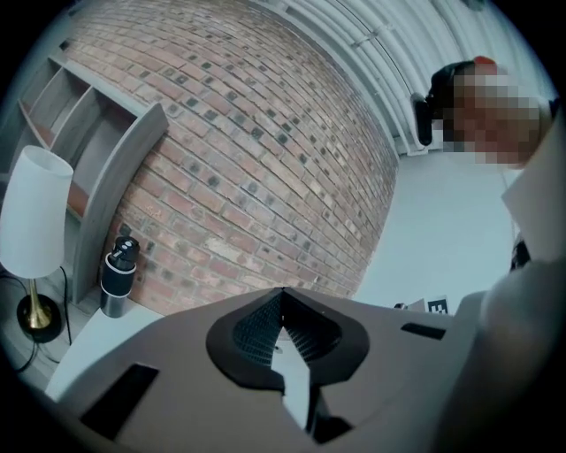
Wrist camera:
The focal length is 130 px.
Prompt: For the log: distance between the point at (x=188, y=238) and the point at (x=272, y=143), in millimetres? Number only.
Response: 445

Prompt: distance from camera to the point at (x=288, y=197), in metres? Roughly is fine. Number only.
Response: 0.52

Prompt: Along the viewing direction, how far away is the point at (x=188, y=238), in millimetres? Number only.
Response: 372

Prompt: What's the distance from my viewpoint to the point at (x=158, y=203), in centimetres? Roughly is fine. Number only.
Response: 32

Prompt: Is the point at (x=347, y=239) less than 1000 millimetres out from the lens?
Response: yes

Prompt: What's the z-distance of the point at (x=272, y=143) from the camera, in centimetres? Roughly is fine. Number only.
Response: 46

